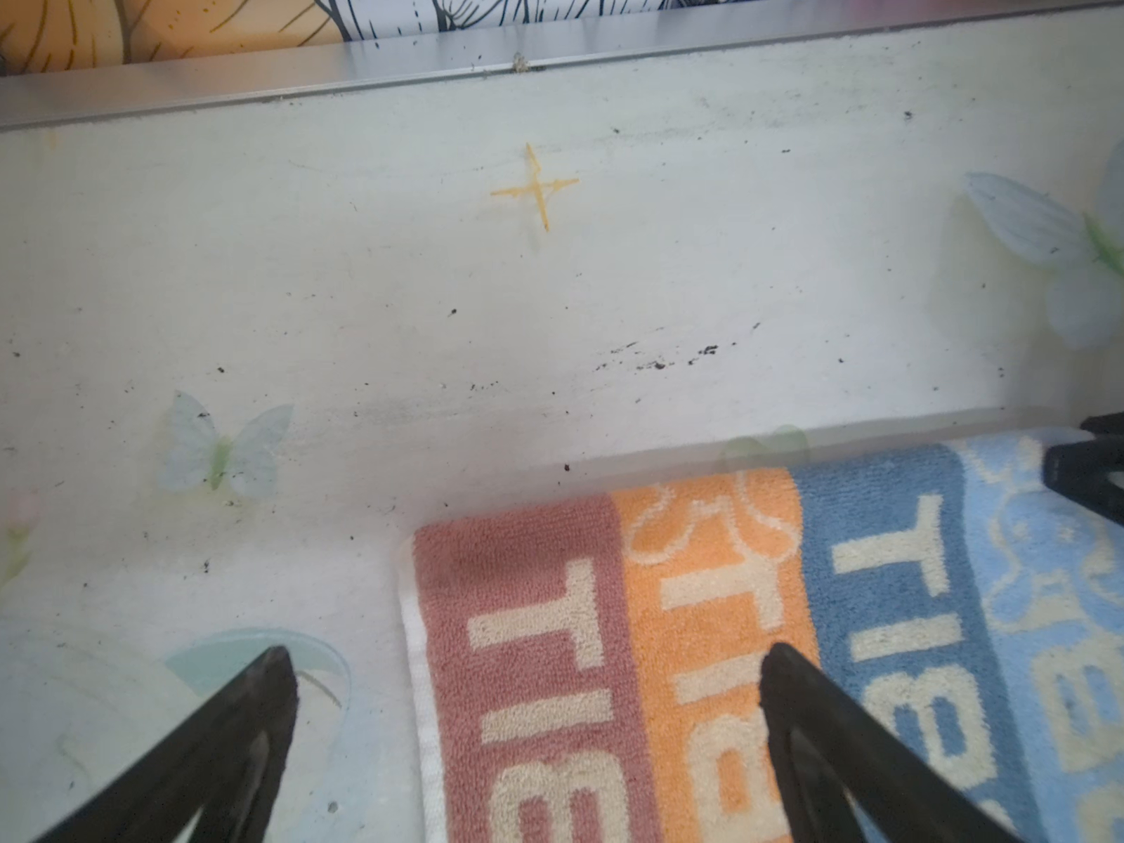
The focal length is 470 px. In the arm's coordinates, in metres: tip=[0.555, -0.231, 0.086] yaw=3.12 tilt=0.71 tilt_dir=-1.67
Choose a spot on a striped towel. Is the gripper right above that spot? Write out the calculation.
Striped towel: pixel (597, 619)
Spot straight below the gripper: (513, 622)
Error right in the picture ≈ 0.027 m
Error up in the picture ≈ 0.000 m
Picture right, in the arm's axes = (cos(yaw), sin(yaw)) = (cos(3.12), sin(3.12)) = (-1.000, 0.022)
Picture up, in the arm's axes = (-sin(yaw), cos(yaw)) = (-0.022, -1.000)
Move = error right × picture right + error up × picture up = 0.027 × (-1.000, 0.022) + 0.000 × (-0.022, -1.000) = (-0.027, 0.001) m
Target = tip + move = (0.555, -0.231) + (-0.027, 0.001) = (0.528, -0.230) m
Length of the move = √((-0.027)² + 0.001²) = 0.027 m
Lined up (within 0.02 m)? 0.027 ≥ 0.02, so no
